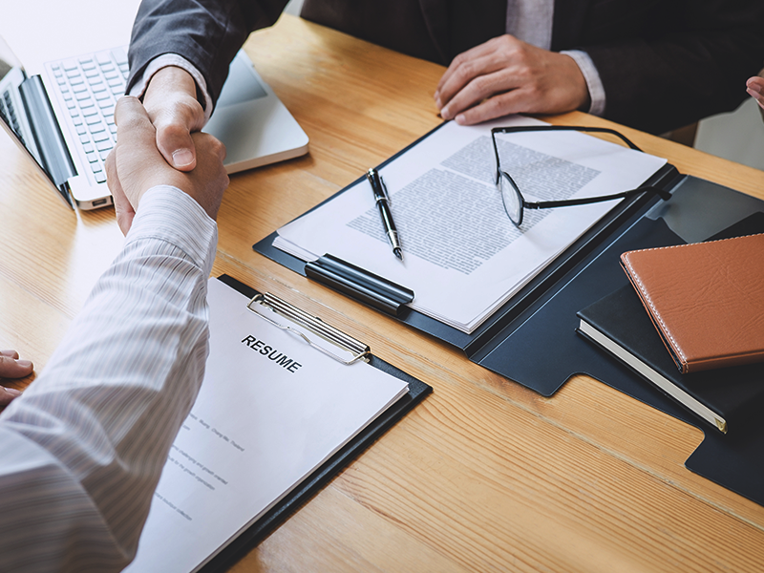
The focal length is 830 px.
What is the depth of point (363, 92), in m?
0.942
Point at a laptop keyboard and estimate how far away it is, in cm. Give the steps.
Location: (92, 101)
Edge pixels: (90, 54), (95, 180)
Size in the image = √((95 − 90)² + (180 − 54)²) = 126 px
Physical size ≈ 13.6 cm
Depth = focal length × physical size / size in the image = 830 × 13.6 / 126 = 89.6 cm
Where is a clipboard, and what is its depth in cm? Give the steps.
Location: (504, 313)
Edge pixels: (260, 252), (680, 180)
Size in the image = √((680 − 260)² + (252 − 180)²) = 426 px
Physical size ≈ 34.7 cm
Depth = focal length × physical size / size in the image = 830 × 34.7 / 426 = 67.6 cm
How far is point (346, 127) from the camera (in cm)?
88.0
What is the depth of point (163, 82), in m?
0.817
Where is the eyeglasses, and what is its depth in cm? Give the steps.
Location: (518, 198)
Edge pixels: (497, 177), (670, 194)
Size in the image = √((670 − 497)² + (194 − 177)²) = 174 px
Physical size ≈ 15.5 cm
Depth = focal length × physical size / size in the image = 830 × 15.5 / 174 = 73.9 cm
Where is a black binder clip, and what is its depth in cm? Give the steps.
Location: (359, 284)
Edge pixels: (306, 263), (408, 303)
Size in the image = √((408 − 306)² + (303 − 263)²) = 110 px
Physical size ≈ 8.9 cm
Depth = focal length × physical size / size in the image = 830 × 8.9 / 110 = 67.2 cm
